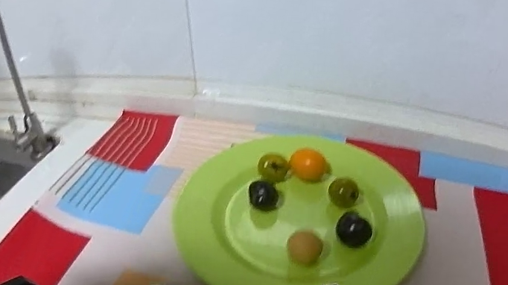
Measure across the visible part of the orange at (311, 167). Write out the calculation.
Real size ≈ 3.6 cm
Edge pixels: (294, 152), (322, 177)
Apparent size = √((322 − 294)² + (177 − 152)²) = 38 px
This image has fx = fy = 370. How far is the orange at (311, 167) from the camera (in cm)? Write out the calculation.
Distance = focal length × real size ÷ apparent size = 370 × 3.6 ÷ 38 = 35.1 cm
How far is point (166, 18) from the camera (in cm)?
39.6
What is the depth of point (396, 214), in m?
0.310
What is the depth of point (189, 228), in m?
0.309
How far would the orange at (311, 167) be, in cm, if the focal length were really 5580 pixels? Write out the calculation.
Distance = focal length × real size ÷ apparent size = 5580 × 3.6 ÷ 38 = 528.6 cm
